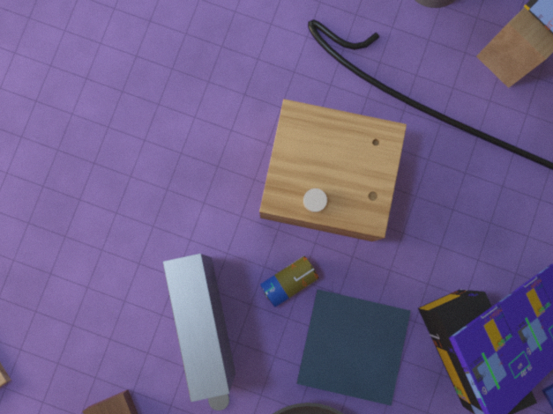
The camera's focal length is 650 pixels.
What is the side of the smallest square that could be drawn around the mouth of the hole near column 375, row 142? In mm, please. 6 millimetres
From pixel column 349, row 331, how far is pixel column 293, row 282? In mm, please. 75 millimetres
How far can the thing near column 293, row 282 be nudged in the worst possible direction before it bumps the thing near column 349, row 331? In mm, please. 10 millimetres
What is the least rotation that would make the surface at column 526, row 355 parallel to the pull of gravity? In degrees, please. 50 degrees
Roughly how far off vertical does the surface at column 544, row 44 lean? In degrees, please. 90 degrees
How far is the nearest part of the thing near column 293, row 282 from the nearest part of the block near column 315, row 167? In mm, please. 27 millimetres
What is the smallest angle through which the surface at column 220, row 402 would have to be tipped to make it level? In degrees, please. 0 degrees
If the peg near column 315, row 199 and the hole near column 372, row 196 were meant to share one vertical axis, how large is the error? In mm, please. 50 millimetres
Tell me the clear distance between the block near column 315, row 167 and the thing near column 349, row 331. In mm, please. 55 millimetres
